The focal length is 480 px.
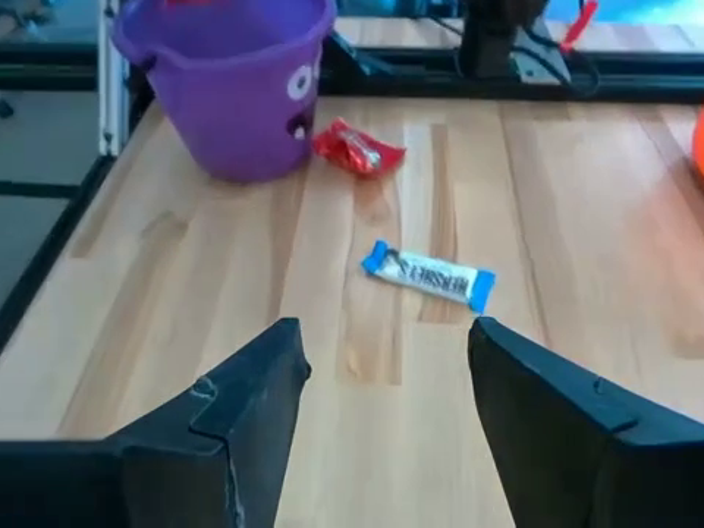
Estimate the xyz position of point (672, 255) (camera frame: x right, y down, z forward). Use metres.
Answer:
(0.248, -0.006, 0.367)

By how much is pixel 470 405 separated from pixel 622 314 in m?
0.134

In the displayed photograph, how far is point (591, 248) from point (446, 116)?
0.203 metres

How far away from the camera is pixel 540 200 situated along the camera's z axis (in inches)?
16.12

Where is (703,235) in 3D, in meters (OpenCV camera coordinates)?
(0.282, -0.023, 0.380)

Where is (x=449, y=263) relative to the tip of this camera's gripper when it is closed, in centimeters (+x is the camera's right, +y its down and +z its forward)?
(6.5, -1.8, 25.9)

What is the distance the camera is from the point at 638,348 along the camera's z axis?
318 mm

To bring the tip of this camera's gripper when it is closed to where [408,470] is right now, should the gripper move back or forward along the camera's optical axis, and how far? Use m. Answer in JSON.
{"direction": "forward", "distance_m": 0.163}

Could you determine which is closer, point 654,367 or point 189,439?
point 189,439

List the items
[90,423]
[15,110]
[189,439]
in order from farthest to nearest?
[15,110] → [90,423] → [189,439]

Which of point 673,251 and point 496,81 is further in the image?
point 496,81

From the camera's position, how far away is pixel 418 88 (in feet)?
1.655

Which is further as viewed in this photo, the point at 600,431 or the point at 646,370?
the point at 646,370

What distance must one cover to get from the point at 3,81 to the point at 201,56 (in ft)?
0.971

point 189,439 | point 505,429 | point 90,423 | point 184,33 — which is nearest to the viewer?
point 189,439

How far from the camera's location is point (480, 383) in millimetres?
98

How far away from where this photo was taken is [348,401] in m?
0.299

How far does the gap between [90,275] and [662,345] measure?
0.417 metres

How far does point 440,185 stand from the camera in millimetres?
423

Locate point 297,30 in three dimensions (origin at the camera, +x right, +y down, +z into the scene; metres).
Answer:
(-0.048, -0.206, 0.416)

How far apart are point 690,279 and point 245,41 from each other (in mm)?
419

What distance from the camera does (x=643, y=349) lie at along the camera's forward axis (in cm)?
31.7

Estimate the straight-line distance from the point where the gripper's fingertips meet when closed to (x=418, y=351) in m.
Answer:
0.218

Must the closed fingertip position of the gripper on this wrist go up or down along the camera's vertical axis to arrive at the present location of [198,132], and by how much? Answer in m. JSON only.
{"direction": "up", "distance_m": 0.121}

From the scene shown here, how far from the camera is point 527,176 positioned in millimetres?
429

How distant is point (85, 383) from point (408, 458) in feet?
0.697

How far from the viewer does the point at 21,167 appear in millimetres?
1757
